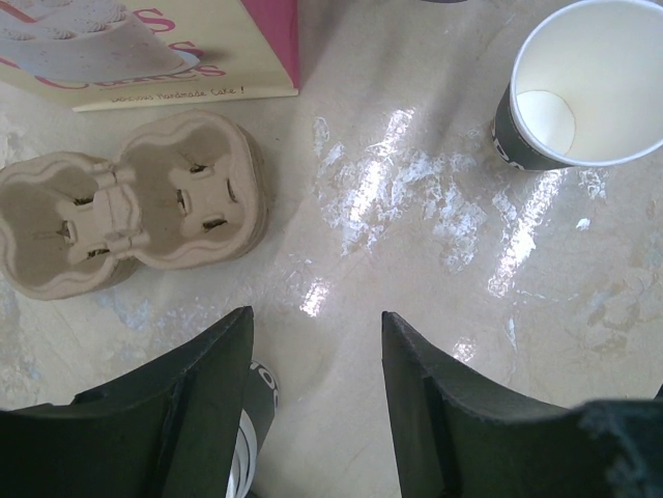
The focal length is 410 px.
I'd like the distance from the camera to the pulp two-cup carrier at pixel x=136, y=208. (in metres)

approx. 0.288 metres

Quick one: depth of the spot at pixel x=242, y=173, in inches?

approx. 10.8 inches

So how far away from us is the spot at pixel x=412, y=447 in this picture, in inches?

approx. 3.6 inches

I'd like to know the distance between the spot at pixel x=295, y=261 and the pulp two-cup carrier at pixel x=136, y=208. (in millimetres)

approx. 129 millimetres

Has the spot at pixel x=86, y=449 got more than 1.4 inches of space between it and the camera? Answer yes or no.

yes

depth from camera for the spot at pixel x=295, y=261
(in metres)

approx. 0.345 metres

